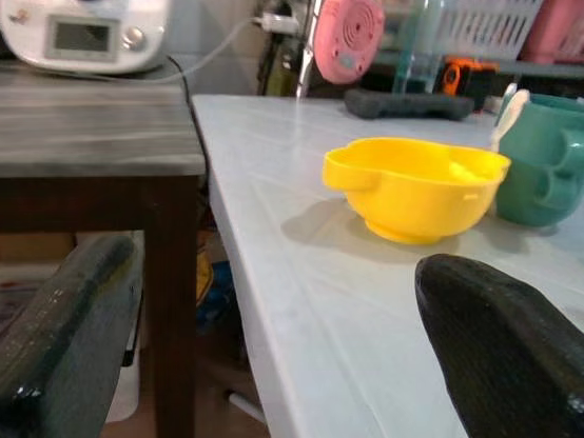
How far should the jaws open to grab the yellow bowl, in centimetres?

about 11.1 cm

